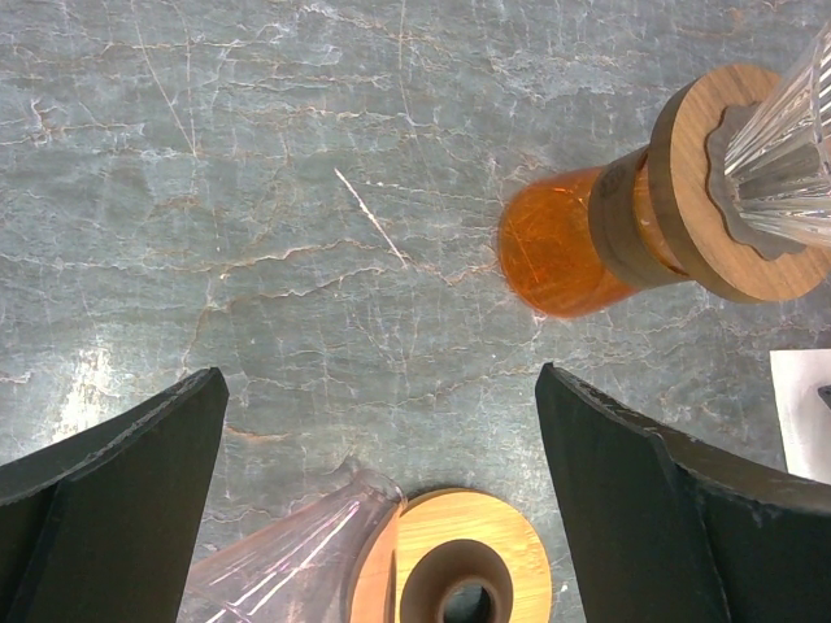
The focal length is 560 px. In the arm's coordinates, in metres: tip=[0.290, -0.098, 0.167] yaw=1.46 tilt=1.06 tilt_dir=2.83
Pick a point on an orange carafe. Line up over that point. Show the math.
Orange carafe: at (555, 245)
Spot straight below the gripper: (285, 388)
Gap right in the picture ~ 0.134 m
Gap up in the picture ~ 0.075 m
Picture right, in the arm's axes = (cos(yaw), sin(yaw)) = (cos(1.46), sin(1.46)) = (0.111, 0.994)
Picture up, in the arm's axes = (-sin(yaw), cos(yaw)) = (-0.994, 0.111)
Move = gap right * picture right + gap up * picture up = 0.134 * (0.111, 0.994) + 0.075 * (-0.994, 0.111) = (-0.060, 0.142) m
Target = tip + move = (0.290, -0.098) + (-0.060, 0.142) = (0.230, 0.044) m
Distance to move = sqrt((-0.060)**2 + 0.142**2) = 0.154 m
Lined up to begin with (within 0.02 m)? 0.154 >= 0.02, so no
